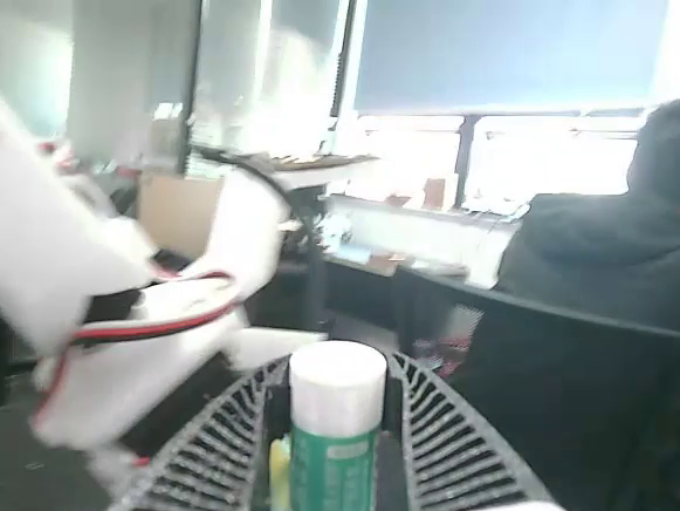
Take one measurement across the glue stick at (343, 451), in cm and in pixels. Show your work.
Physical size ~ 2.0 cm
Edges: (292, 451), (375, 452)
Size in pixels = sqrt((375 - 292)**2 + (452 - 451)**2) = 83 px
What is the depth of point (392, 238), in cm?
262.9
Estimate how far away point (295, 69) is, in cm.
295.5
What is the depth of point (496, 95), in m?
2.23
